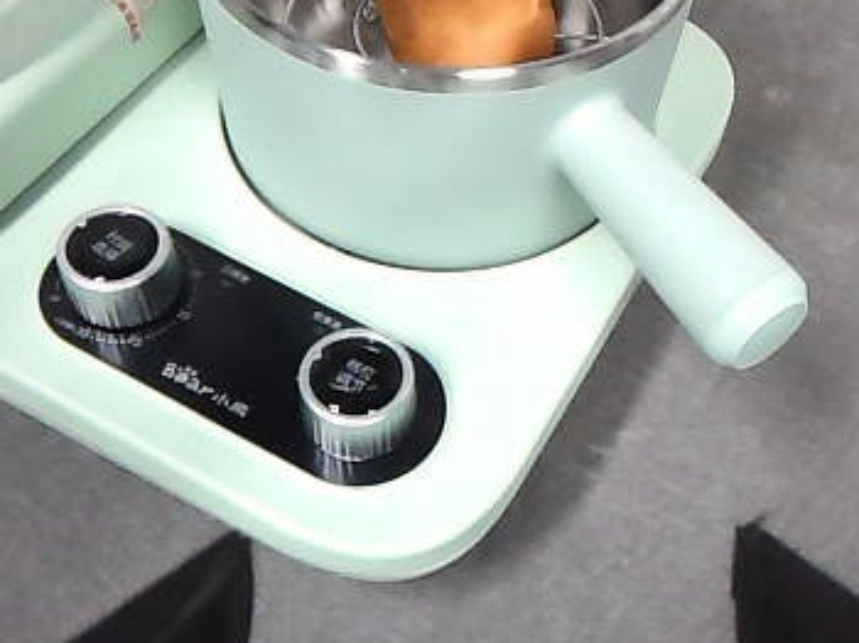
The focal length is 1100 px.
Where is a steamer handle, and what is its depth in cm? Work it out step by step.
Location: (720, 278)
Edge pixels: (574, 111), (780, 345)
Apparent size = sqrt((780 - 574)^2 + (345 - 111)^2) = 312 px
Actual size: about 8.7 cm
Depth = focal length * actual size / apparent size = 1100 * 8.7 / 312 = 30.7 cm
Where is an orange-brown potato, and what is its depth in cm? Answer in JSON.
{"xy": [452, 11], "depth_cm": 31.9}
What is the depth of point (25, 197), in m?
0.361
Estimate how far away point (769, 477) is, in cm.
38.7
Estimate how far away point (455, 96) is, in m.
0.294
